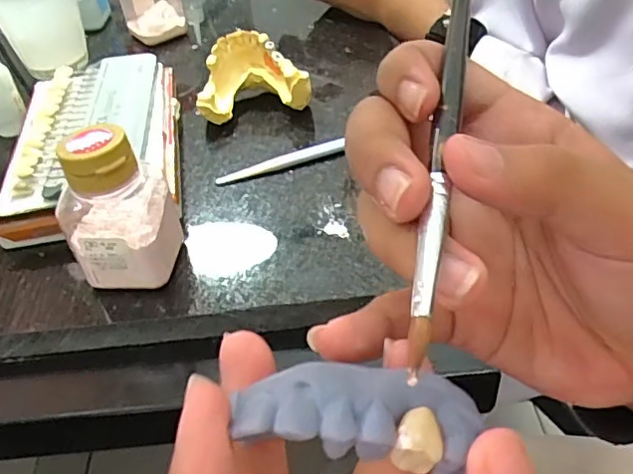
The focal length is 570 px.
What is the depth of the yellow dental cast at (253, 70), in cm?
37.4
